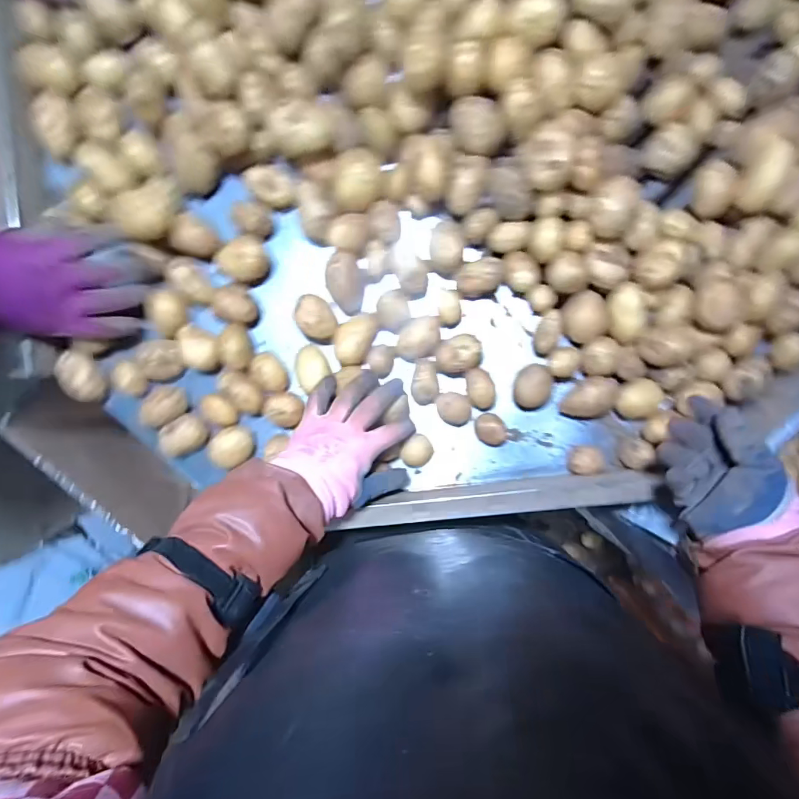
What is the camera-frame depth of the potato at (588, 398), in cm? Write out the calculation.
Opposite edges: (562, 398), (616, 398)
Real size across the line of sight ≈ 6.1 cm
Size in pixels = 616 − 562 = 54 px
Focal length ≈ 450 px
Distance = focal length × real size ÷ size in pixels = 450 × 6.1 ÷ 54 = 50.8 cm
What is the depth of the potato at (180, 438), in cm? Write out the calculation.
Opposite edges: (160, 450), (204, 423)
Real size across the line of sight ≈ 6.1 cm
Size in pixels = √((204 − 160)² + (450 − 423)²) = 52 px
Distance = focal length × real size ÷ size in pixels = 450 × 6.1 ÷ 52 = 52.8 cm
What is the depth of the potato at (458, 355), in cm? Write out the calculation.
Opposite edges: (435, 355), (482, 355)
Real size across the line of sight ≈ 5.3 cm
Size in pixels = 482 − 435 = 47 px
Distance = focal length × real size ÷ size in pixels = 450 × 5.3 ÷ 47 = 50.7 cm
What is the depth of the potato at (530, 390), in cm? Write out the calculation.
Opposite edges: (533, 364), (533, 410)
Real size across the line of sight ≈ 5.3 cm
Size in pixels = 410 − 364 = 46 px
Distance = focal length × real size ÷ size in pixels = 450 × 5.3 ÷ 46 = 51.8 cm
